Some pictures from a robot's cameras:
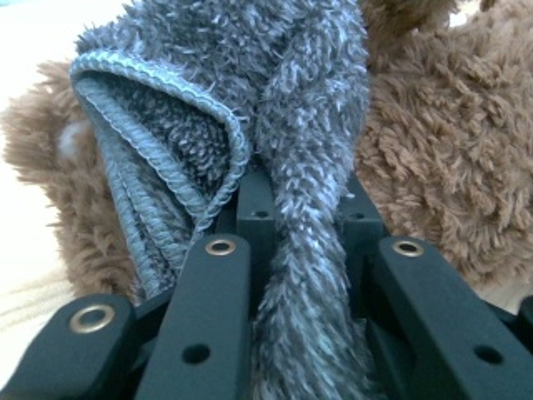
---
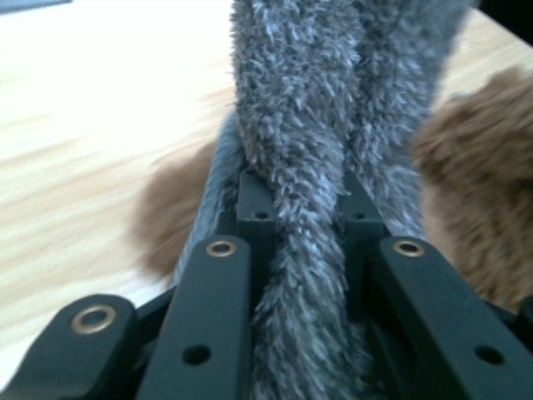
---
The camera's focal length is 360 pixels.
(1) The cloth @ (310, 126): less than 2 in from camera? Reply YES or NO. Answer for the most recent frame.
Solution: NO
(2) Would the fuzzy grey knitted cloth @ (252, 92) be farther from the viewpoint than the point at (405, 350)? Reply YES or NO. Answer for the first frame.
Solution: YES
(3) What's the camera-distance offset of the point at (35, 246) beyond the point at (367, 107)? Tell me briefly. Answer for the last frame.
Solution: By about 3.7 in.
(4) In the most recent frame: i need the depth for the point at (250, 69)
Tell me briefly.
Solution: It's 4.1 in away.
